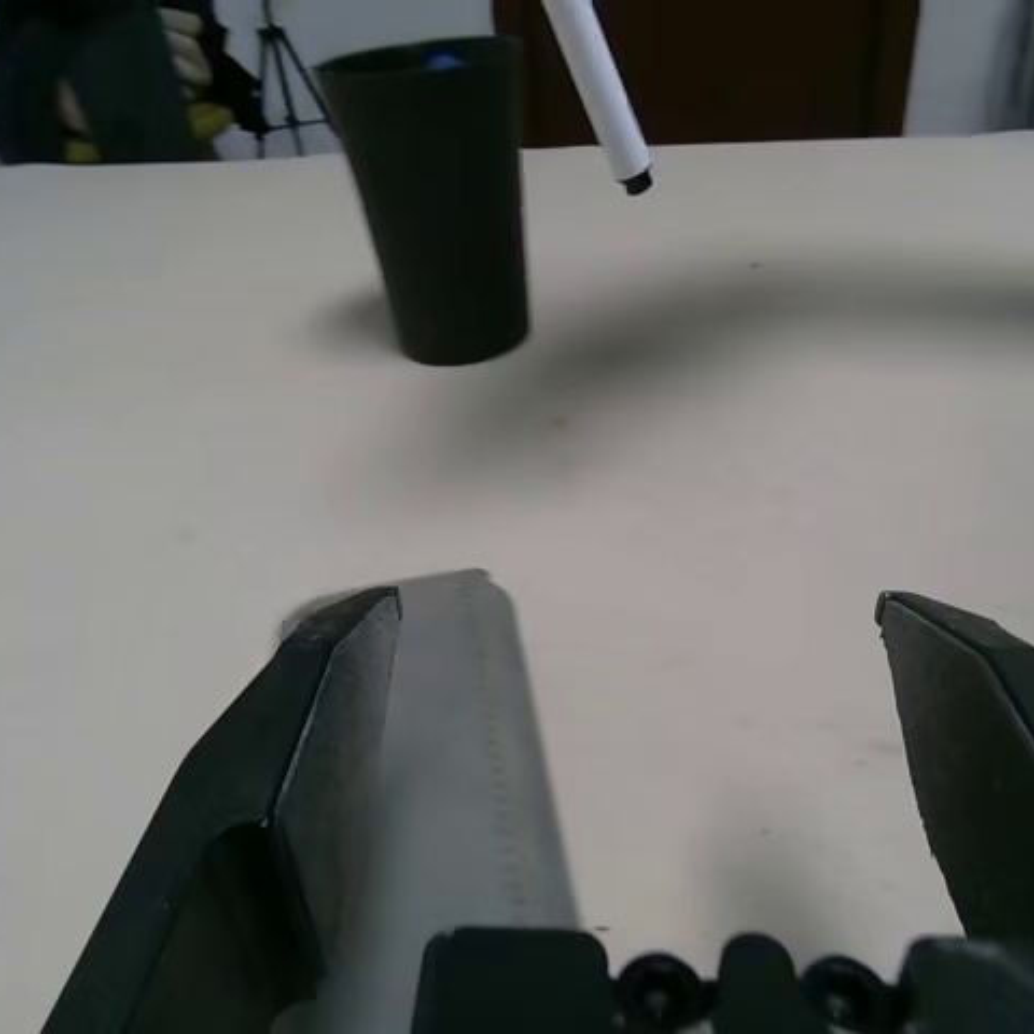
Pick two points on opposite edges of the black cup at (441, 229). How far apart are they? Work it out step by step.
Real size ≈ 13.1 cm
Edges: (415, 44), (461, 364)
Size in pixels = √((461 − 415)² + (364 − 44)²) = 323 px
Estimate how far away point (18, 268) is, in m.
0.541
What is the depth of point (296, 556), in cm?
26.3
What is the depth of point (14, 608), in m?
0.256
